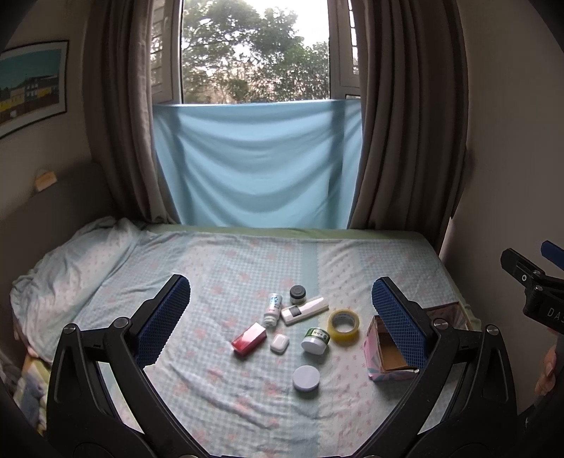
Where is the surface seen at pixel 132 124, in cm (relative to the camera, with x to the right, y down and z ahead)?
(-77.8, -46.8, 85.1)

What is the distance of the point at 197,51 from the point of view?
0.915m

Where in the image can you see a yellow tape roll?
(343, 325)

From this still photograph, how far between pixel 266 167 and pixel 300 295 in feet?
2.443

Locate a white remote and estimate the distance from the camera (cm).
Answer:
(304,310), 65.0 cm

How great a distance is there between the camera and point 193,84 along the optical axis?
1.015 meters

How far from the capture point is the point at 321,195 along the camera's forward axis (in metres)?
1.228

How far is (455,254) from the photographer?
85.7 cm

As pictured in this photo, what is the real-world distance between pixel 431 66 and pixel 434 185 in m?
0.599

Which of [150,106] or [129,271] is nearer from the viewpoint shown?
[129,271]

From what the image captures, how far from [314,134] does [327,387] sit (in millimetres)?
1084

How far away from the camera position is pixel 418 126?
0.796 m

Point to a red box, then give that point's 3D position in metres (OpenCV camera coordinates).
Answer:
(248, 338), at (-0.096, 0.348, 0.539)

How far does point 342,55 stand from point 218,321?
128.4 cm

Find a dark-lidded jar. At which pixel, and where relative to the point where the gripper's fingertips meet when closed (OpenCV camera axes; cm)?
(297, 294), offset (4.8, 22.1, 54.7)

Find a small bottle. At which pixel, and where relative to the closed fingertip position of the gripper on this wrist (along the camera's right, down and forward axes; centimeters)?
(273, 309), offset (-2.9, 25.4, 49.7)

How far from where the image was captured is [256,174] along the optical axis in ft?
3.939

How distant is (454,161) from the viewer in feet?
2.575

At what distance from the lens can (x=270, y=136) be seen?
109.7 cm

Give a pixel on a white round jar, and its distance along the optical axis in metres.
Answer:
(306, 378), 0.427 metres

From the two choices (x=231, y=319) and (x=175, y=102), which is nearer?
(x=231, y=319)

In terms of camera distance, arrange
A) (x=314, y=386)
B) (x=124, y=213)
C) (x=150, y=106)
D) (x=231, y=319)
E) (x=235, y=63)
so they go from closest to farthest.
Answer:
1. (x=314, y=386)
2. (x=231, y=319)
3. (x=150, y=106)
4. (x=235, y=63)
5. (x=124, y=213)

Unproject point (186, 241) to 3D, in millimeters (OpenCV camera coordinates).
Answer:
(-474, 129, 991)
